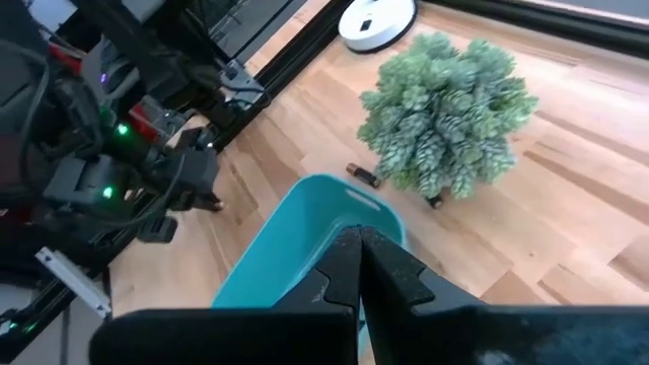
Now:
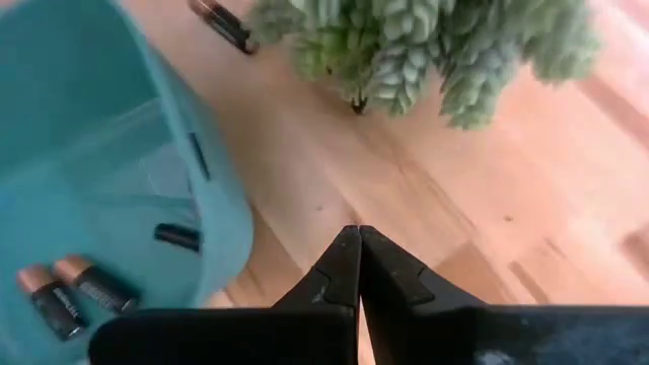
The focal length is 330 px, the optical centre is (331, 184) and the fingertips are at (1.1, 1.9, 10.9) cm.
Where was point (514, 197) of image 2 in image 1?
[533, 242]
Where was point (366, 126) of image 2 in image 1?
[440, 215]
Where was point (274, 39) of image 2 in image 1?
[385, 177]
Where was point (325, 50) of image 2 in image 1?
[402, 177]
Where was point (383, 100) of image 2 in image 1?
[426, 191]
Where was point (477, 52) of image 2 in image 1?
[456, 169]
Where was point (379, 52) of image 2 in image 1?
[422, 175]
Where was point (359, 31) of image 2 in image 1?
[414, 169]
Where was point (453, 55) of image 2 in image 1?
[450, 171]
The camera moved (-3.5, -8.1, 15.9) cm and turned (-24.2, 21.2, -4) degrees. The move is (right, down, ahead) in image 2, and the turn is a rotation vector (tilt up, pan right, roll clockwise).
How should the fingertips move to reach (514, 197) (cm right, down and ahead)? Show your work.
Match in image 1: (533, 242)
Lens distortion: small
Without the rotation = (533, 242) rotated by (24.2, -21.2, 4) degrees = (392, 109)
Shift in x = 392 - 514 = -122 px
Pixels from centre = 392 - 331 = 61 px
Depth = (focal length · move right - pixels from centre · move ahead) / shift = (330 · (-3.5) - 61 · 15.9) / (-122) = (-1155 - 969.9) / (-122) = -2124.9 / (-122) = 17.4 cm
Right of the camera = (x - centre x) · depth / focal length = (514 - 331) · 17.4 / 330 = 9.6 cm
Down from the camera = (y - centre y) · depth / focal length = (197 - 184) · 17.4 / 330 = 0.7 cm
Offset = (right, down, depth) - fingertips = (9.6, 0.7, 17.4) - (1.1, 1.9, 10.9) = (8.5, -1.2, 6.5) cm
If I closed now, would that point be between the fingertips? no
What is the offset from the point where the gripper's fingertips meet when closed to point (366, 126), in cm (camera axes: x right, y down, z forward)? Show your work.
Match in image 1: (440, 215)
Lens distortion: small
Without the rotation = (440, 215) rotated by (24.2, -21.2, 4) degrees = (317, 75)
Shift in y = 75 - 126 = -51 px
Pixels from centre = 75 - 184 = -109 px
Depth = (focal length · move down - pixels from centre · move ahead) / shift = (330 · (-8.1) - (-109) · 15.9) / (-51) = (-2673 - (-1733.1)) / (-51) = -939.9 / (-51) = 18.4 cm
Right of the camera = (x - centre x) · depth / focal length = (366 - 331) · 18.4 / 330 = 2.0 cm
Down from the camera = (y - centre y) · depth / focal length = (126 - 184) · 18.4 / 330 = -3.2 cm
Offset = (right, down, depth) - fingertips = (2.0, -3.2, 18.4) - (1.1, 1.9, 10.9) = (0.9, -5.1, 7.5) cm
If I closed now, would that point be between the fingertips? no
